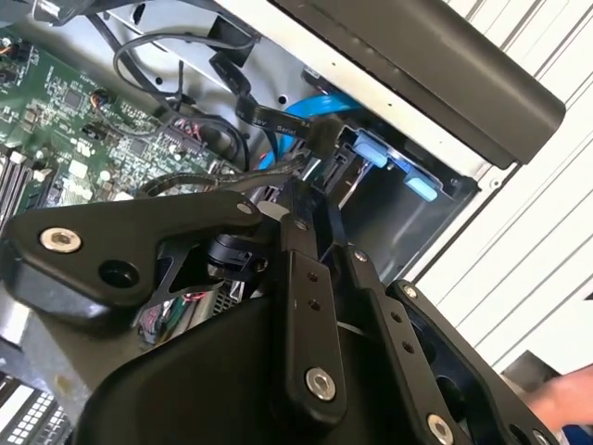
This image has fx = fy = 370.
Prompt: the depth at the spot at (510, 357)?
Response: 43.4cm

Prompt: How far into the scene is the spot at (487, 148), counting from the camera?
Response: 15.6cm

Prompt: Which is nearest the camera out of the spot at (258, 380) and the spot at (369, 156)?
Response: the spot at (258, 380)

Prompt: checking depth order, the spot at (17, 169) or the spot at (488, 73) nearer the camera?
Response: the spot at (488, 73)

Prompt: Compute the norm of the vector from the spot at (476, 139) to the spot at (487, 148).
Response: 0.7cm

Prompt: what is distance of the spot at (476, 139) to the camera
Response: 15.5cm

